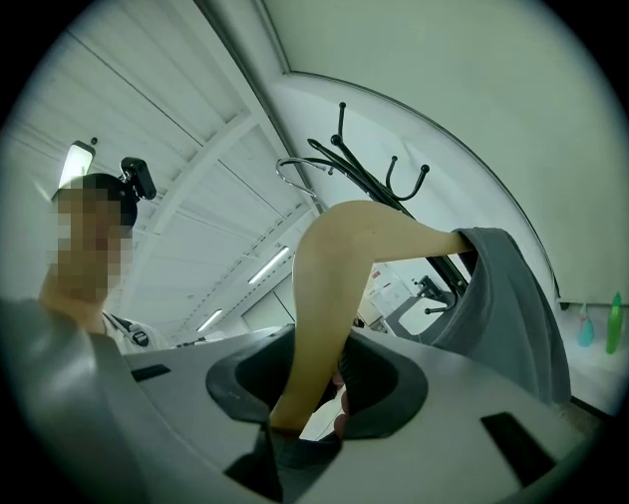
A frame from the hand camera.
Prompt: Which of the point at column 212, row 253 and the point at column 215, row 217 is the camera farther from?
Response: the point at column 212, row 253

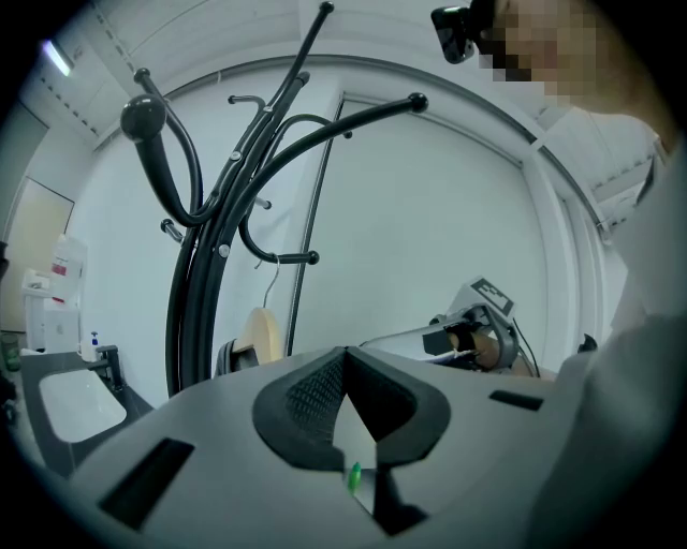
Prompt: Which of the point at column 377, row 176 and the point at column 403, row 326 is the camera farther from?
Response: the point at column 377, row 176

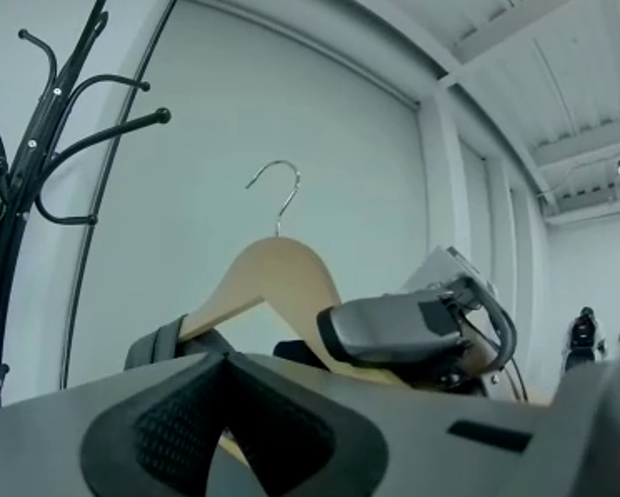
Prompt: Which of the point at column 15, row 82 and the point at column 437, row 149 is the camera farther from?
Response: the point at column 437, row 149

